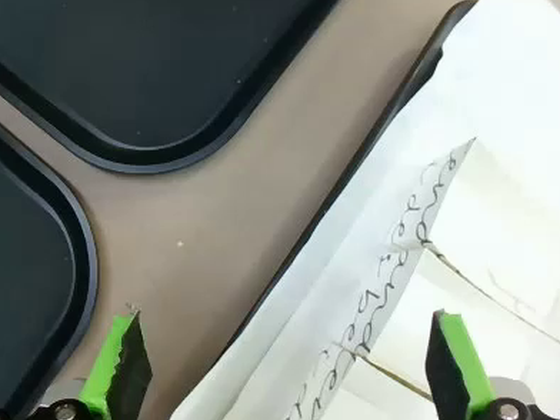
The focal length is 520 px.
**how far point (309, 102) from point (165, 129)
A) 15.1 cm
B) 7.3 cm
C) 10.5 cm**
B) 7.3 cm

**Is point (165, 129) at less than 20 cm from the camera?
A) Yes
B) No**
B) No

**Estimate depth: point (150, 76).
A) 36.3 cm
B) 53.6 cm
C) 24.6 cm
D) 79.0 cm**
C) 24.6 cm

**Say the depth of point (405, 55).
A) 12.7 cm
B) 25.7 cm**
B) 25.7 cm

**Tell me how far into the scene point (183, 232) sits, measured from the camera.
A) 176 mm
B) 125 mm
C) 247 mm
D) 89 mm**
C) 247 mm

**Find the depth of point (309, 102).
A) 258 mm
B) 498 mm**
A) 258 mm

